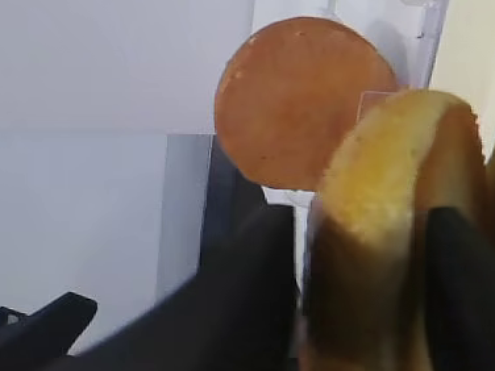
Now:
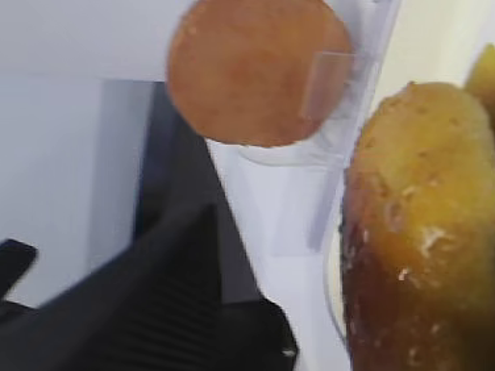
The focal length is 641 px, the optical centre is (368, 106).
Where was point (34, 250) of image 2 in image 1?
[95, 304]
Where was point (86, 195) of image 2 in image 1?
[152, 249]
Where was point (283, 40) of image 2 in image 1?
[328, 80]
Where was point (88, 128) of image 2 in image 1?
[153, 182]
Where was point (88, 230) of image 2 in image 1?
[155, 284]
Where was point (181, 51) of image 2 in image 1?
[228, 96]
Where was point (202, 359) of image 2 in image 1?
on the gripper
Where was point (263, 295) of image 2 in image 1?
hidden
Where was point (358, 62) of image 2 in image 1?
hidden
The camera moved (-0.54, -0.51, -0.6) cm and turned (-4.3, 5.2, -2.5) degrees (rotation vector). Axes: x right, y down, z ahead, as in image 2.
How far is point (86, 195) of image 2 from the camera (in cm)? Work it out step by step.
Same point in image 1: (152, 249)
Lens distortion: small
With the camera's turn undone = (152, 249) rotated by (4.3, -5.2, 2.5) degrees = (83, 192)
Disparity in x = 83 - 86 = -3 px, too small to triangulate
Estimated depth ≈ 136.1 cm
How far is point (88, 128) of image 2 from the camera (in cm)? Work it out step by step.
Same point in image 1: (153, 182)
Lens distortion: small
With the camera's turn undone = (153, 182) rotated by (4.3, -5.2, 2.5) degrees = (85, 124)
Disparity in y = 124 - 128 = -4 px, too small to triangulate
Estimated depth ≈ 130.5 cm
